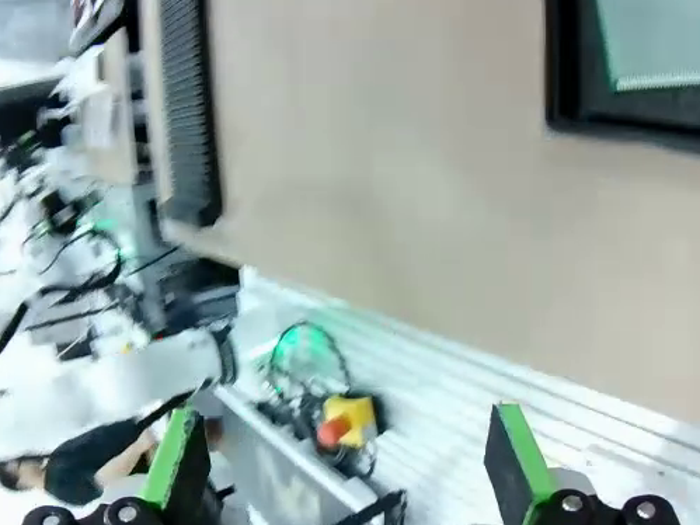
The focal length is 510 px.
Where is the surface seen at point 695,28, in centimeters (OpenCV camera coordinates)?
(20.5, -13.9, 22.8)

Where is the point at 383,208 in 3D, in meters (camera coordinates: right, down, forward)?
(0.034, -0.054, 0.500)

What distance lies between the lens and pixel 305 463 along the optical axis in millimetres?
970

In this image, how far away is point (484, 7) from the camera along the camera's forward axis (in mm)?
354

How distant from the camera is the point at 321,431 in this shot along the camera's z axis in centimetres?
78.8

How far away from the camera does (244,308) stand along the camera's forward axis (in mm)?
1100

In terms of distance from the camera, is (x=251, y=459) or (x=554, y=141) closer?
(x=554, y=141)

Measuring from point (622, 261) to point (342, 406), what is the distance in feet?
1.901

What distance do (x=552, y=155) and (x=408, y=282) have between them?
7.97 inches

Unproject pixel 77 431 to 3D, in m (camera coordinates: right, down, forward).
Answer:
(-0.498, 0.309, 0.802)

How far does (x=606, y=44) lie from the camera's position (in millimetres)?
280

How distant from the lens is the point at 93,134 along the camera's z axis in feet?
6.808

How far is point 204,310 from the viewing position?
2170 millimetres

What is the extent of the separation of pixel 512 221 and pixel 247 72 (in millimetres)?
439

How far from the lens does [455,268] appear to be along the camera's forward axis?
17.45 inches

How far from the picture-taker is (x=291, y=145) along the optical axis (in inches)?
23.87

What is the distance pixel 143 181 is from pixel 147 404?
1169mm

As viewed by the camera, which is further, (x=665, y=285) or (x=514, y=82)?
(x=514, y=82)

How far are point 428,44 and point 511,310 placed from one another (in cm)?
23.7

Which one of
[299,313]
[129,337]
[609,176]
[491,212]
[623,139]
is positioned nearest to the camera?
[623,139]

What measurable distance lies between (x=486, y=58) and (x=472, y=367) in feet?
1.323

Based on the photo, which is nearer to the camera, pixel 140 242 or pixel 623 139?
pixel 623 139

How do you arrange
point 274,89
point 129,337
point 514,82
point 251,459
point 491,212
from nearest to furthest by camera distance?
point 514,82
point 491,212
point 274,89
point 251,459
point 129,337
